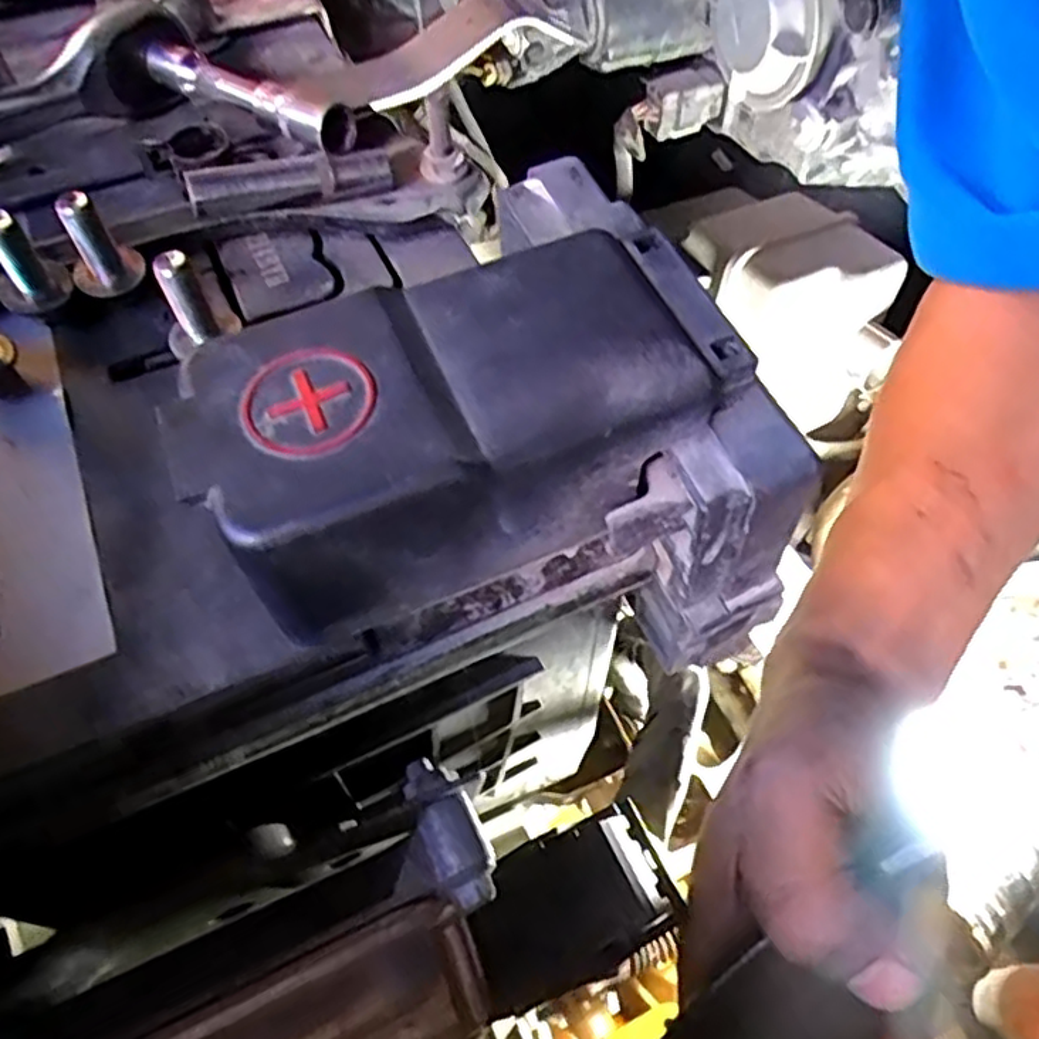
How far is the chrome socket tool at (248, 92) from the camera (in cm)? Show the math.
Edge pixels: (139, 54), (357, 136)
Physical size across the view ≈ 6.4 cm
Size in the image = √((357 − 139)² + (136 − 54)²) = 233 px
Focal length ≈ 790 px
Depth = focal length × physical size ÷ size in the image = 790 × 6.4 ÷ 233 = 21.7 cm
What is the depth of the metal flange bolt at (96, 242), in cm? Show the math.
Edge pixels: (54, 203), (133, 291)
Physical size across the view ≈ 2.7 cm
Size in the image = √((133 − 54)² + (291 − 203)²) = 118 px
Depth = focal length × physical size ÷ size in the image = 790 × 2.7 ÷ 118 = 18.1 cm
